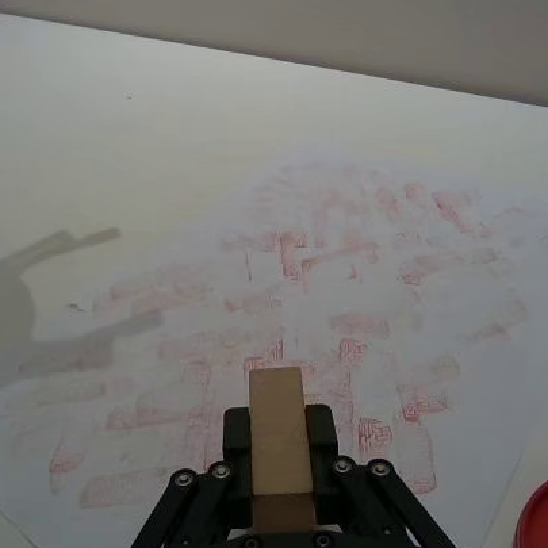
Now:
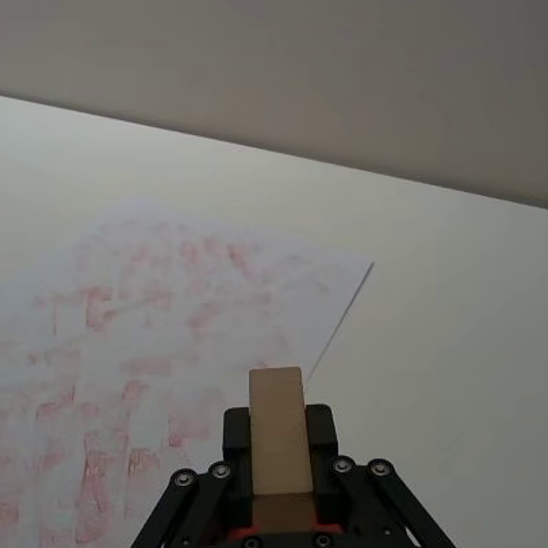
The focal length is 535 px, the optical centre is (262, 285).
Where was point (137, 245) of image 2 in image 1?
[327, 190]
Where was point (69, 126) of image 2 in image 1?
[232, 68]
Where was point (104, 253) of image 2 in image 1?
[292, 197]
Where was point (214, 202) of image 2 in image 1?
[406, 146]
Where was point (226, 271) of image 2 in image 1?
[435, 222]
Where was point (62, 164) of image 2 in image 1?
[232, 105]
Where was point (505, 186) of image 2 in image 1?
out of view
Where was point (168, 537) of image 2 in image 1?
on the gripper
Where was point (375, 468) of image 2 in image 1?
on the gripper
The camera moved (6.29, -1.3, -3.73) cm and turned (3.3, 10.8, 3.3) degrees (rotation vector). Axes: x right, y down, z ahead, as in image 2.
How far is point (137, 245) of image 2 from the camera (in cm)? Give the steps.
In image 1: (327, 190)
Lens distortion: small
Corrected for the turn = (327, 190) rotated by (-3.3, -10.8, -3.3) degrees = (221, 221)
Disparity in x = 221 - 137 = 84 px
Pixels from centre = 221 - 262 = -41 px
Depth = (focal length * move right - pixels from centre * move ahead) / disparity = (535 * 6.29 - (-41) * (-3.73)) / 84 = (3365.15 - 152.93) / 84 = 3212.22 / 84 = 38.2 cm
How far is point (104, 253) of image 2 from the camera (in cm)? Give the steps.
In image 1: (292, 197)
Lens distortion: small
Corrected for the turn = (292, 197) rotated by (-3.3, -10.8, -3.3) degrees = (187, 229)
Disparity in x = 187 - 104 = 83 px
Pixels from centre = 187 - 262 = -75 px
Depth = (focal length * move right - pixels from centre * move ahead) / disparity = (535 * 6.29 - (-75) * (-3.73)) / 83 = (3365.15 - 279.75) / 83 = 3085.4 / 83 = 37.2 cm
